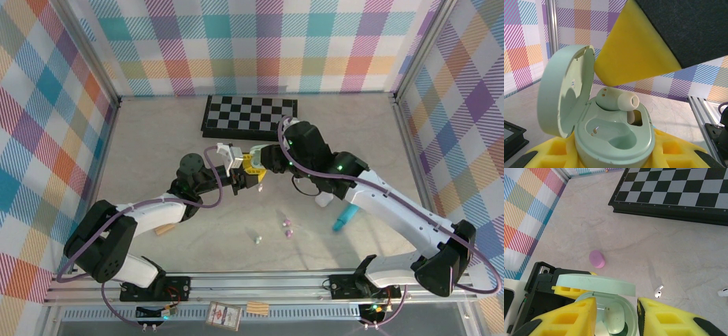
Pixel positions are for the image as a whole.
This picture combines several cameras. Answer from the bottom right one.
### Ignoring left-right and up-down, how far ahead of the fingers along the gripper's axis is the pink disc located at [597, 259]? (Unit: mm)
That'd be 296 millimeters.

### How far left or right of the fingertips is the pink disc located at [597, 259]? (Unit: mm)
Looks like 55 millimeters to the left.

